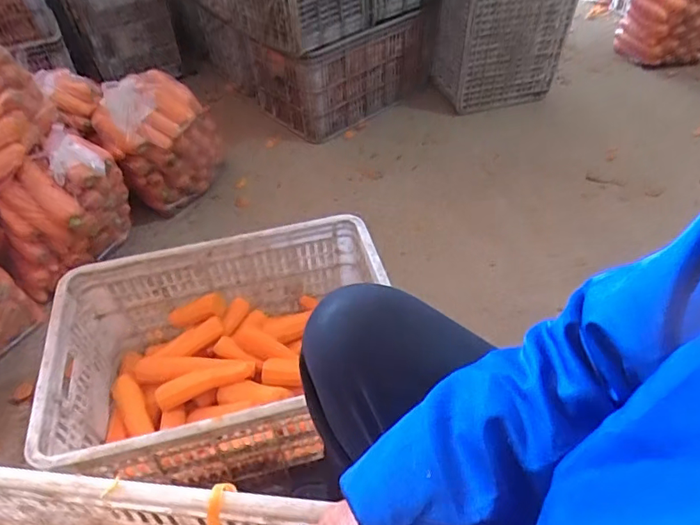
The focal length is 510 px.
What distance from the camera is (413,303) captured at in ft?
1.593

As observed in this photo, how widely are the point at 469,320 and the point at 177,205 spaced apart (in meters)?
0.866

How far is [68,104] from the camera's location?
54.71 inches

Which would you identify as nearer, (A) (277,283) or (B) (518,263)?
(A) (277,283)

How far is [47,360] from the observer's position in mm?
747

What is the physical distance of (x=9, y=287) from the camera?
3.490ft

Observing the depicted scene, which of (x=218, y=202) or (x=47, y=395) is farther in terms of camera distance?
(x=218, y=202)

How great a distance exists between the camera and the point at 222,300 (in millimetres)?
977

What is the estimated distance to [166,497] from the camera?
551 mm

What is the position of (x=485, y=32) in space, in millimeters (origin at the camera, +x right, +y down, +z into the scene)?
(400, -680, 1509)

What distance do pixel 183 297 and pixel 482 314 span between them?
2.405 feet

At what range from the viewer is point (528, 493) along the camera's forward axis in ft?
1.049

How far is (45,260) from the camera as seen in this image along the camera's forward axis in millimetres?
1208

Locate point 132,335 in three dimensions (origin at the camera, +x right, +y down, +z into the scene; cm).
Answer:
(-44.2, 14.9, 103.5)

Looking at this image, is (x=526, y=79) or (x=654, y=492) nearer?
(x=654, y=492)

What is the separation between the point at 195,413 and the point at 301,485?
219 mm

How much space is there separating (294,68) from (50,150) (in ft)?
3.017

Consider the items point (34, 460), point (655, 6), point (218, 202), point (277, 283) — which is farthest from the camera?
point (655, 6)

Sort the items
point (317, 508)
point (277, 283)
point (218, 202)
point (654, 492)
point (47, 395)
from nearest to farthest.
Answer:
point (654, 492) < point (317, 508) < point (47, 395) < point (277, 283) < point (218, 202)

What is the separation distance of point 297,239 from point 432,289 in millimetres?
486

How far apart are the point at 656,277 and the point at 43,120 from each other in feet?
4.347

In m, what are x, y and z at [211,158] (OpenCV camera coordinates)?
(-0.408, -0.306, 1.502)

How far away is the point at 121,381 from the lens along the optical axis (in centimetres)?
91.5
